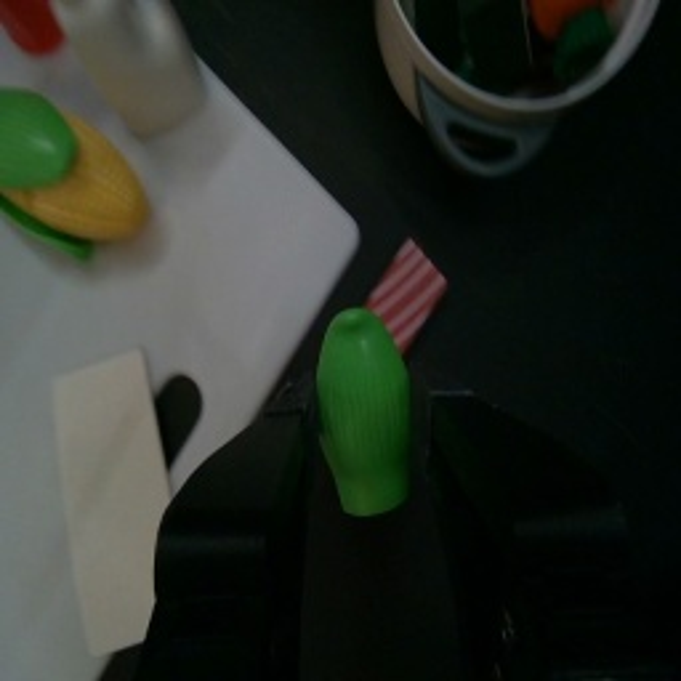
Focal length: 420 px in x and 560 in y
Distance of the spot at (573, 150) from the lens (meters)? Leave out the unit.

0.198

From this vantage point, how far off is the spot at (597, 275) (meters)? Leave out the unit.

0.195

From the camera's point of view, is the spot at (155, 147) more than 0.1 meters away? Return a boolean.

true

